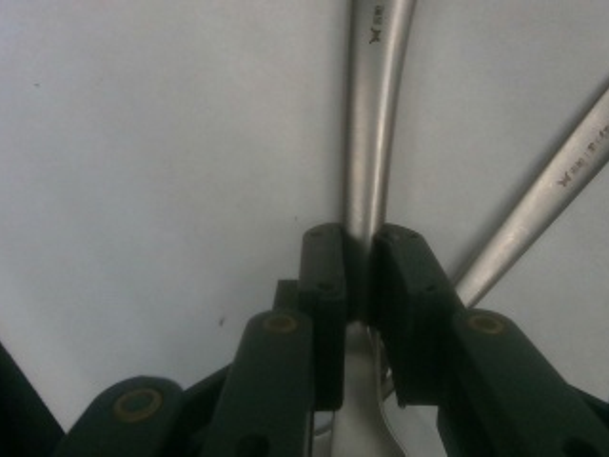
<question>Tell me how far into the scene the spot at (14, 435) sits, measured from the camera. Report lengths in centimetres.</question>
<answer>12.3</answer>
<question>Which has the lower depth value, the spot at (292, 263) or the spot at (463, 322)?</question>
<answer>spot at (463, 322)</answer>
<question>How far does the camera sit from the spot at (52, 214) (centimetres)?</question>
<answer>11.6</answer>
